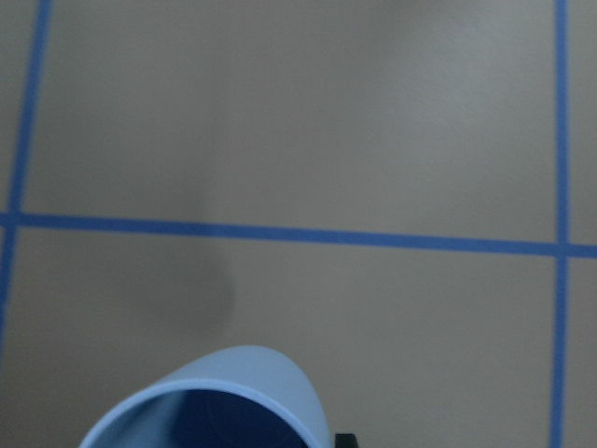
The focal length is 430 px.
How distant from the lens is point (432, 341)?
1.023ft

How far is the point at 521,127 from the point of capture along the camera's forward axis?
1.076ft

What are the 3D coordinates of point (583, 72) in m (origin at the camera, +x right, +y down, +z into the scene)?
(0.220, -0.120, 0.334)

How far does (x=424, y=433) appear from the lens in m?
0.306

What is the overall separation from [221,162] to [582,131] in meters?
0.275

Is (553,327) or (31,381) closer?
(31,381)

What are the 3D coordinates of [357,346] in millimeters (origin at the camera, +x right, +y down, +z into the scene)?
(42, 85, 309)

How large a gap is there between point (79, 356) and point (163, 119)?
17.6cm

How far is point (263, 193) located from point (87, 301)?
0.472ft

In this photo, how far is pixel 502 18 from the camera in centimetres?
33.4

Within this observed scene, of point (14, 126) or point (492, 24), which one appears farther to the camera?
point (492, 24)

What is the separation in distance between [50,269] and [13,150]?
0.089 m

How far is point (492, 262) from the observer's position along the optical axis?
0.319m

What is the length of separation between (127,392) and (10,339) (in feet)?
0.288

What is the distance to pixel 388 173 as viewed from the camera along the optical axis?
0.320 metres

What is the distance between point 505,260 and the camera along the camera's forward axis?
31.9cm

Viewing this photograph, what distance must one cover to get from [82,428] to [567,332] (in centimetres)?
35.0

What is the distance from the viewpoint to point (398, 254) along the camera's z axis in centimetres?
31.6

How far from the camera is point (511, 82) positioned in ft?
1.084

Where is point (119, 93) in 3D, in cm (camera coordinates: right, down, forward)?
(-13.0, -9.6, 31.4)
